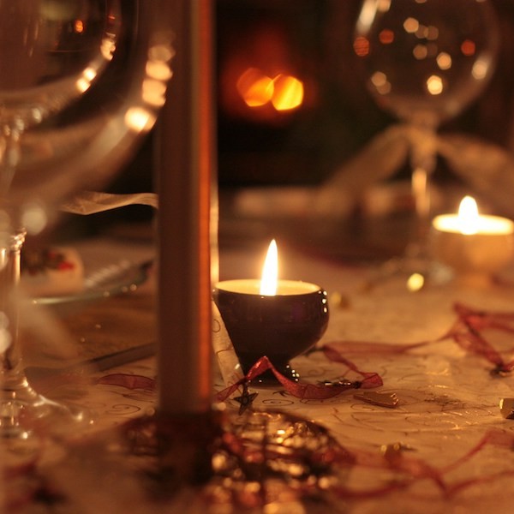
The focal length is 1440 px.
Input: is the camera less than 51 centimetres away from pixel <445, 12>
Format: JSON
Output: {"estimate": false}
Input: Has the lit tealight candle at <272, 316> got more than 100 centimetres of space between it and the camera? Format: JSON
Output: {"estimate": false}
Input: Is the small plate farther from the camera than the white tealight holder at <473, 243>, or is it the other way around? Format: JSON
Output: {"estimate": "white tealight holder"}
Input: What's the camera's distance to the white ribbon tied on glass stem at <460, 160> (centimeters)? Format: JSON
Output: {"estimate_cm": 102.3}
